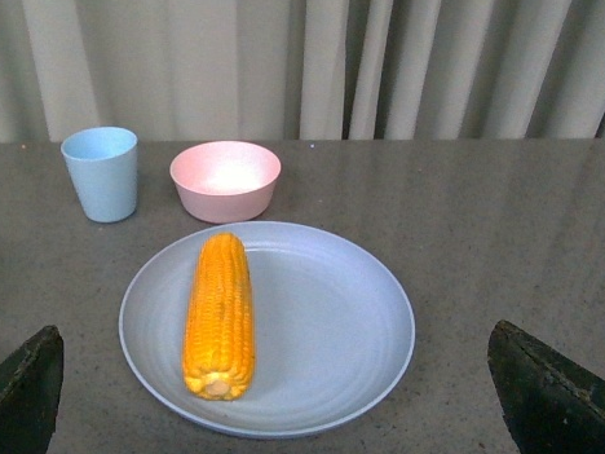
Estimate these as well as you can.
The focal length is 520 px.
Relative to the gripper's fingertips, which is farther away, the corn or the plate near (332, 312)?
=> The plate.
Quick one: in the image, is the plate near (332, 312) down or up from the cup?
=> Down.
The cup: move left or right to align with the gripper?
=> Right.
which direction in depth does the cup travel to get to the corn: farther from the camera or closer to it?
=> Closer.
